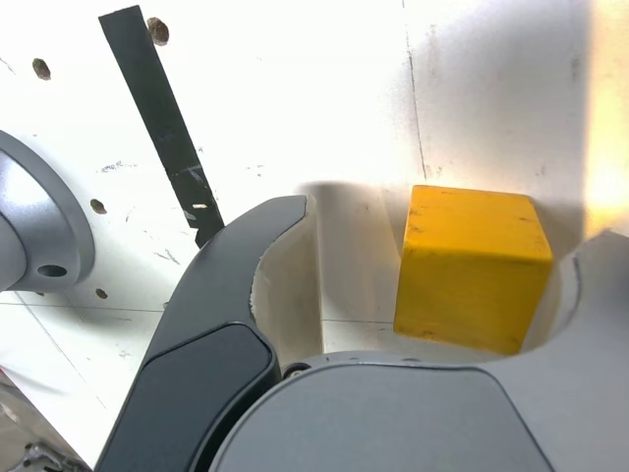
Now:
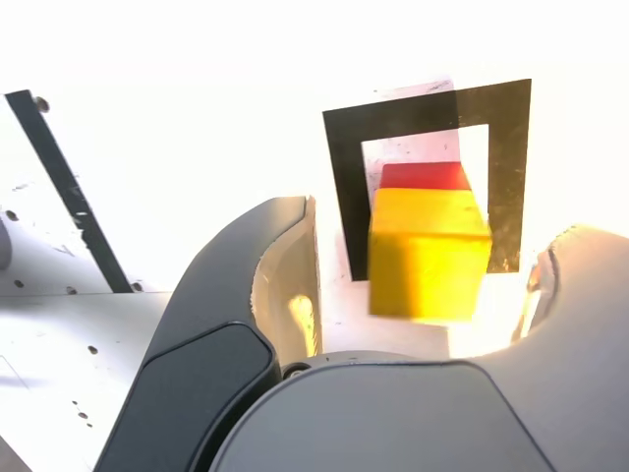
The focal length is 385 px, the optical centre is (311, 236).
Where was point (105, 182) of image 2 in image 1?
[245, 159]
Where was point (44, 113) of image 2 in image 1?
[159, 46]
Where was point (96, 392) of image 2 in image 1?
hidden
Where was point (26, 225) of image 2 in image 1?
[116, 220]
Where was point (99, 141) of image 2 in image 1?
[246, 91]
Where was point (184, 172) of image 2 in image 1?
[388, 144]
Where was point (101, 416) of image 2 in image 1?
hidden
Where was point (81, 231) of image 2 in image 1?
[194, 231]
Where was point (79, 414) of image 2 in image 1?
hidden
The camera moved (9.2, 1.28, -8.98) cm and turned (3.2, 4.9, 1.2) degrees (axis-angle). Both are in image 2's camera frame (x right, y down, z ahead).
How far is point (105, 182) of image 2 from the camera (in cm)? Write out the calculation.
Same point in image 1: (245, 159)
Lens distortion: small
Without the rotation = (245, 159) rotated by (-3.2, -4.9, -1.2) degrees = (210, 182)
Shift in x = 210 - 105 = 105 px
Pixels from centre = 210 - 311 = -101 px
Depth = (focal length × move right - pixels from centre × move ahead) / shift = (385 × 9.2 - (-101) × (-8.98)) / 105 = (3542 - 906.98) / 105 = 2635.02 / 105 = 25.1 cm
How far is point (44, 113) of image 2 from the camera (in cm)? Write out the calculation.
Same point in image 1: (159, 46)
Lens distortion: small
Without the rotation = (159, 46) rotated by (-3.2, -4.9, -1.2) degrees = (120, 69)
Shift in x = 120 - 44 = 76 px
Pixels from centre = 120 - 311 = -191 px
Depth = (focal length × move right - pixels from centre × move ahead) / shift = (385 × 9.2 - (-191) × (-8.98)) / 76 = (3542 - 1715.18) / 76 = 1826.82 / 76 = 24.0 cm
